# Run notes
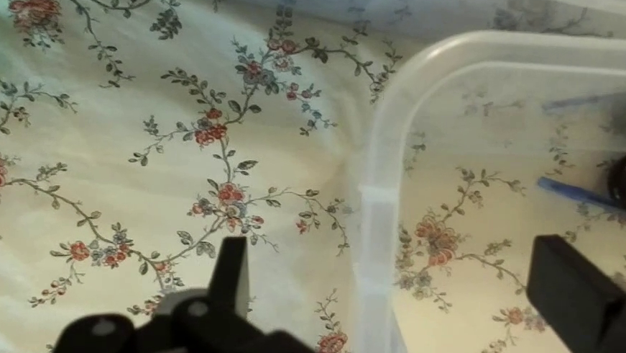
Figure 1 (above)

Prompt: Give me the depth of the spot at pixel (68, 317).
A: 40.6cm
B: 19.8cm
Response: A

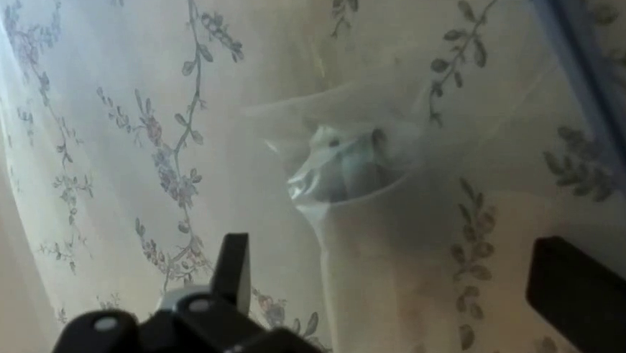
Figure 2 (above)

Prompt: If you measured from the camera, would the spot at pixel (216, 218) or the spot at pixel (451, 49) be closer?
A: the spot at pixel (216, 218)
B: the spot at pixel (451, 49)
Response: B

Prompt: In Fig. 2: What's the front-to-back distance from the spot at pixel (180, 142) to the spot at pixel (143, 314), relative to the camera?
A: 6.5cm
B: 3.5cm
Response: A

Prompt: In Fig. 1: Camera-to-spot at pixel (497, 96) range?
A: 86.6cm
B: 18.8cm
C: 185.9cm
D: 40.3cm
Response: D

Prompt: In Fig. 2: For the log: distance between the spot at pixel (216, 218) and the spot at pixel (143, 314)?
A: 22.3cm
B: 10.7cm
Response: B

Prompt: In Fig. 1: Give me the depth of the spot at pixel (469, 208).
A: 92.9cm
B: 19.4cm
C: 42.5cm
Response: C

